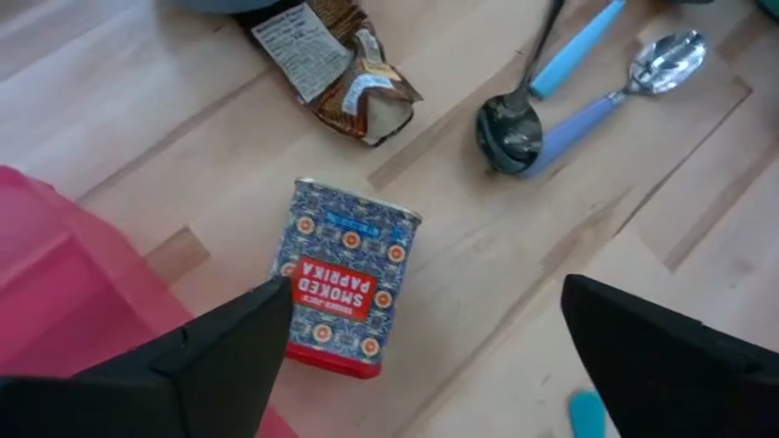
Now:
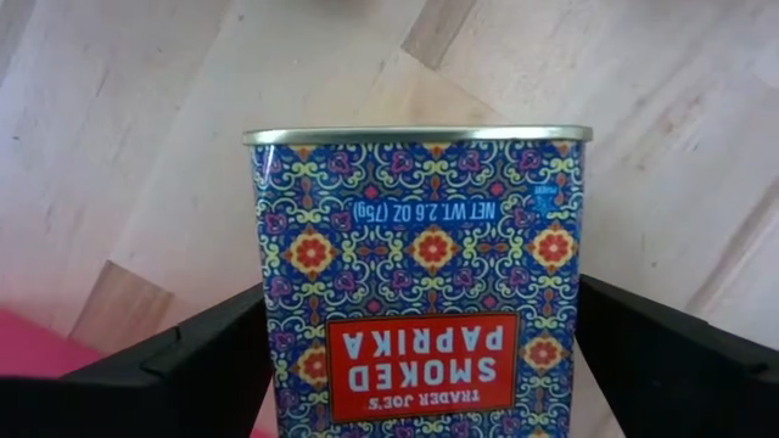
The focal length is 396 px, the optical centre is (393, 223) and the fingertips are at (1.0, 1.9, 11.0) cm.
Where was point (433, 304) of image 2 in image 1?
[344, 262]
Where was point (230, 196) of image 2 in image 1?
[263, 214]
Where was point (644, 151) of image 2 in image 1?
[465, 258]
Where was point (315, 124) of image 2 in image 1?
[325, 182]
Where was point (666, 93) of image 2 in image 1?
[479, 234]
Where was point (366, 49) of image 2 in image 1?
[351, 173]
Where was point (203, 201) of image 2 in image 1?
[249, 212]
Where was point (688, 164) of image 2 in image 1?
[485, 269]
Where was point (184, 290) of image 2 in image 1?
[217, 254]
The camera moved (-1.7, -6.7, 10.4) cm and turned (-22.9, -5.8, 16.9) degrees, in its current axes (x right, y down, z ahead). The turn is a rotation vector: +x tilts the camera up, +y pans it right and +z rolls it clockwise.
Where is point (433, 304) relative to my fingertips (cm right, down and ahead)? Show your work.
In image 1: (344, 262)
Lens distortion: small
With the camera's turn undone = (344, 262) rotated by (22.9, 5.8, -16.9) degrees = (373, 110)
Disparity in y = 110 - 304 = -194 px
Pixels from centre = 110 - 223 = -113 px
Depth = (focal length * move down - pixels from centre * move ahead) / disparity = (396 * (-6.7) - (-113) * 10.4) / (-194) = (-2653.2 - (-1175.2)) / (-194) = -1478 / (-194) = 7.6 cm
Right of the camera = (x - centre x) * depth / focal length = (433 - 393) * 7.6 / 396 = 0.8 cm
Down from the camera = (y - centre y) * depth / focal length = (304 - 223) * 7.6 / 396 = 1.6 cm
From the fingertips = (right, down, depth) - fingertips = (0.8, 1.6, 7.6) - (1.0, 1.9, 11.0) = (-0.2, -0.3, -3.4) cm
Between the fingers? maybe
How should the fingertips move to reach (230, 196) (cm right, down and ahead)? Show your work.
In image 1: (263, 214)
Lens distortion: small
With the camera's turn undone = (263, 214) rotated by (22.9, 5.8, -16.9) degrees = (277, 86)
Disparity in y = 86 - 196 = -110 px
Pixels from centre = 86 - 223 = -137 px
Depth = (focal length * move down - pixels from centre * move ahead) / disparity = (396 * (-6.7) - (-137) * 10.4) / (-110) = (-2653.2 - (-1424.8)) / (-110) = -1228.4 / (-110) = 11.2 cm
Right of the camera = (x - centre x) * depth / focal length = (230 - 393) * 11.2 / 396 = -4.6 cm
Down from the camera = (y - centre y) * depth / focal length = (196 - 223) * 11.2 / 396 = -0.8 cm
From the fingertips = (right, down, depth) - fingertips = (-4.6, -0.8, 11.2) - (1.0, 1.9, 11.0) = (-5.6, -2.7, 0.2) cm
Between the fingers? no
